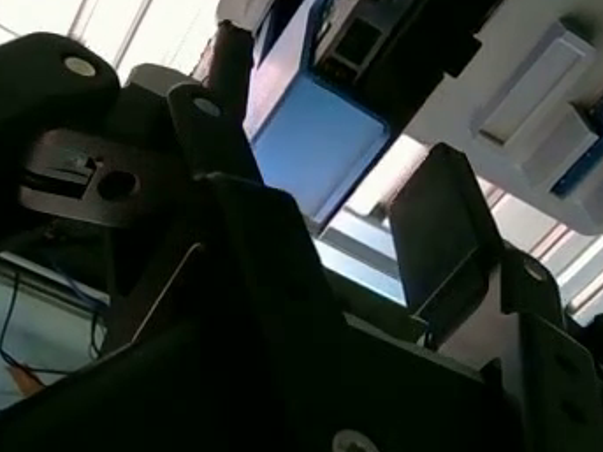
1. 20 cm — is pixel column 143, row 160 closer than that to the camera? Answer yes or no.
yes
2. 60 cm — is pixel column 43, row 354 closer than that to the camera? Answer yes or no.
no
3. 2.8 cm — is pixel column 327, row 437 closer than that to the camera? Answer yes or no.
no
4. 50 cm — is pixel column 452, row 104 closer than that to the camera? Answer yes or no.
yes
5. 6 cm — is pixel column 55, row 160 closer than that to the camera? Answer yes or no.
no
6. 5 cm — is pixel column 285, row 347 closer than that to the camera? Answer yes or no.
no
